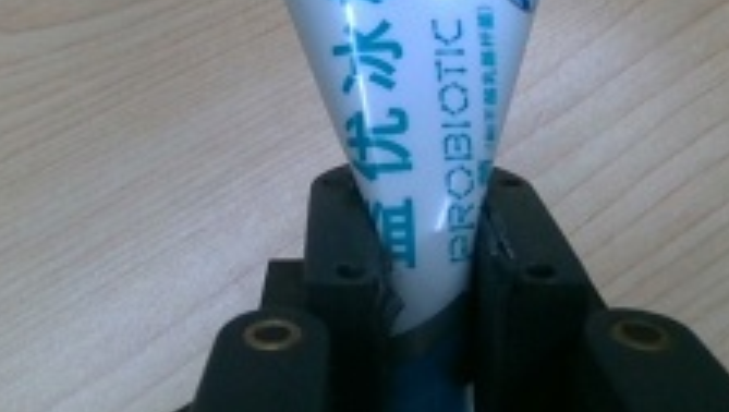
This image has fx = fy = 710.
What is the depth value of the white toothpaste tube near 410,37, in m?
~0.080m
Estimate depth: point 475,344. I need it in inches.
~3.7in
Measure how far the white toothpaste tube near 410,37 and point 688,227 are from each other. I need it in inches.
~5.7in
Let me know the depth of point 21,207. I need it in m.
~0.198m
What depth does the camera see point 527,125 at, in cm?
~20.0cm
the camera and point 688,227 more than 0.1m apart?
yes
